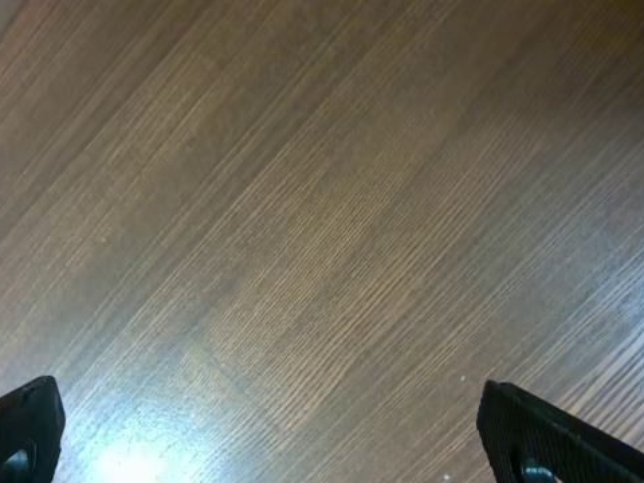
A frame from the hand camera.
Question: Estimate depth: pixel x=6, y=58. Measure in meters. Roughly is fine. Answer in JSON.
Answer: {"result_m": 0.34}

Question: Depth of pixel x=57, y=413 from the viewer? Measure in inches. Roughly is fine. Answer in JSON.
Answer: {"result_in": 3}

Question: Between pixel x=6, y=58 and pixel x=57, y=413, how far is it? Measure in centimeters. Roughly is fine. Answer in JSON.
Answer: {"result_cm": 37}

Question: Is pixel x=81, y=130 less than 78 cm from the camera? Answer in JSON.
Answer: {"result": true}

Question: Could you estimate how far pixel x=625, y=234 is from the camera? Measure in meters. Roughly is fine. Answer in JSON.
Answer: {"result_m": 0.30}

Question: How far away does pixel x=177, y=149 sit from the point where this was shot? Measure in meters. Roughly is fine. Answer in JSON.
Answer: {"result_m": 0.32}

